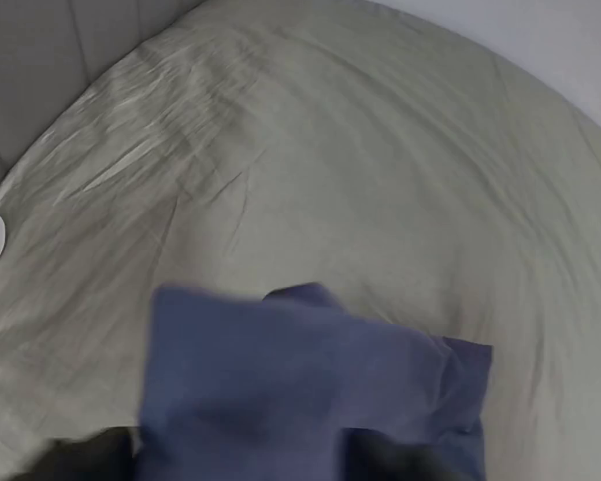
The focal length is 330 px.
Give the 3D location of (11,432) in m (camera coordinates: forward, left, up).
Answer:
(0.126, 0.181, -0.119)

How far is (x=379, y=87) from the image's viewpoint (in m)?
0.42

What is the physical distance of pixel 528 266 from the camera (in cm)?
29.5

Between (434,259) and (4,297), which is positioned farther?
(434,259)

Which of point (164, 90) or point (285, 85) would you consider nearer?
point (164, 90)

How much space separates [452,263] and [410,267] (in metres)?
0.05

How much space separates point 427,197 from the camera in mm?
310

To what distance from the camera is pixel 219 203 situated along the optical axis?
25.7 centimetres

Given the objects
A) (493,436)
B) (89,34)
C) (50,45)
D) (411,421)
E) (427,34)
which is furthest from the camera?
(427,34)

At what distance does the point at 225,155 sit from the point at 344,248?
0.14 m

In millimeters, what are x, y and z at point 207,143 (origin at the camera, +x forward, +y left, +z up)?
(294, 84, 93)

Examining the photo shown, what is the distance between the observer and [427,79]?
0.48 m

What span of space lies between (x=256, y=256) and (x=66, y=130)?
0.26m

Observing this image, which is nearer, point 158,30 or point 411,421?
point 411,421

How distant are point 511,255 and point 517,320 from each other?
0.07m

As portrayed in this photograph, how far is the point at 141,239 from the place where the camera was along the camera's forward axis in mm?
225

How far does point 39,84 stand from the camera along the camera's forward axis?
24.8 centimetres

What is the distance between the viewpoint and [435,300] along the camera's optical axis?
24.9cm

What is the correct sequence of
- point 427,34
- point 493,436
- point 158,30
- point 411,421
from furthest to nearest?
point 427,34 > point 158,30 > point 493,436 > point 411,421

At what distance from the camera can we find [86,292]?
19.2 centimetres

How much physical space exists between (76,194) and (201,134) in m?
0.13

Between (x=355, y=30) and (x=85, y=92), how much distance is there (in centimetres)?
47.9

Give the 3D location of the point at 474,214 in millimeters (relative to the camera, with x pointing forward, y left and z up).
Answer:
(314, -180, 31)
